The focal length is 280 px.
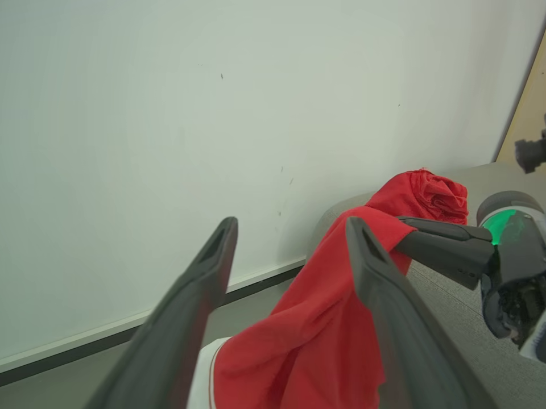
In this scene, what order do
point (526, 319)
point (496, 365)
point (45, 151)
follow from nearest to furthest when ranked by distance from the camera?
point (526, 319) < point (496, 365) < point (45, 151)

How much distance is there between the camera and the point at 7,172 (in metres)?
0.441

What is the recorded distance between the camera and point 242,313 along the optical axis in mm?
759

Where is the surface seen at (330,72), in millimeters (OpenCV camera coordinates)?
(141, -319, 671)

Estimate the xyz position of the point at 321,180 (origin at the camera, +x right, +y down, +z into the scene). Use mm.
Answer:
(142, -69, 799)

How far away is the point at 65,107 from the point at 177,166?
200mm

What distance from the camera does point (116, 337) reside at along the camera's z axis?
25.48 inches

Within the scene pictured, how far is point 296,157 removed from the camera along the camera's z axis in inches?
28.39

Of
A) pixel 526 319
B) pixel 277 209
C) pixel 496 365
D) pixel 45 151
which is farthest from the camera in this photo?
pixel 277 209

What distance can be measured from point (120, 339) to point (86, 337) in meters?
0.074

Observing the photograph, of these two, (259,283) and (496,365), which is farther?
(259,283)

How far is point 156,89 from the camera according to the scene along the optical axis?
0.505 m

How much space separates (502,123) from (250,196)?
135.4 cm

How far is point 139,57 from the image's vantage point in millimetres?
474

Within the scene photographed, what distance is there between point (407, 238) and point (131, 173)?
1.670 feet

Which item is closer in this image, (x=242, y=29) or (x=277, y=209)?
(x=242, y=29)

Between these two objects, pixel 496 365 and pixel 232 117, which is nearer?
pixel 496 365

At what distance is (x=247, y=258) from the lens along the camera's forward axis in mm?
773

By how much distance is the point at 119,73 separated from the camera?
1.536ft

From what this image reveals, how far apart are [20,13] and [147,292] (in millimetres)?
546

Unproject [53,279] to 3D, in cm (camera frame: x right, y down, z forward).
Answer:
(-42.3, 14.4, 53.5)

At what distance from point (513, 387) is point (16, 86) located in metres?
0.838

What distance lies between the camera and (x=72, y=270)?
0.547 metres
